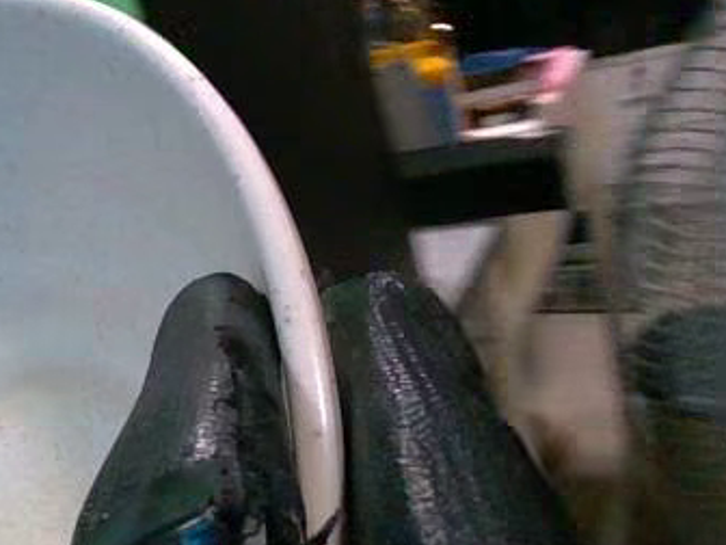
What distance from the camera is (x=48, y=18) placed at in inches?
4.26

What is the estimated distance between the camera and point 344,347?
77 mm

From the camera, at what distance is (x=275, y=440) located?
2.69 inches

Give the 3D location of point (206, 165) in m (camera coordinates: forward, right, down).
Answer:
(0.099, -0.018, -0.012)

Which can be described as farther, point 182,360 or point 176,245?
point 176,245

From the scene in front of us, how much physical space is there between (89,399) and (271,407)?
0.239 feet

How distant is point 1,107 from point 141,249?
0.031 meters

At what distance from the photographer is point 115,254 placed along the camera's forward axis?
0.127 meters

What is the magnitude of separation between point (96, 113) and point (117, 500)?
6.8 centimetres

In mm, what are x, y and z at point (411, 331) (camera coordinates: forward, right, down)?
(77, 4, 5)

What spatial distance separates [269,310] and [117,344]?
59 mm

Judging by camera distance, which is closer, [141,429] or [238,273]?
[141,429]

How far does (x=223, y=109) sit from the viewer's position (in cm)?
9.3

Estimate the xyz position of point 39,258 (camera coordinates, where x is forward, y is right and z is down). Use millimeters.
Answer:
(136, -53, -2)

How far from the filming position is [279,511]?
0.064 m

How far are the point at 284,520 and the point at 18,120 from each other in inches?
3.44

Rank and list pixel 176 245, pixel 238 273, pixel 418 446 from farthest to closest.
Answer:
pixel 176 245 → pixel 238 273 → pixel 418 446

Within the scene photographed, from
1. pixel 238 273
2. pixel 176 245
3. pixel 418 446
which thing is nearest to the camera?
pixel 418 446

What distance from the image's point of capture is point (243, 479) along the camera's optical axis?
63mm

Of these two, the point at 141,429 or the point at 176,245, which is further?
the point at 176,245

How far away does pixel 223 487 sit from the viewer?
6.1cm

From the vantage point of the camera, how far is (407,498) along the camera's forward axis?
6.2 cm

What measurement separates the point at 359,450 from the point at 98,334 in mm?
76
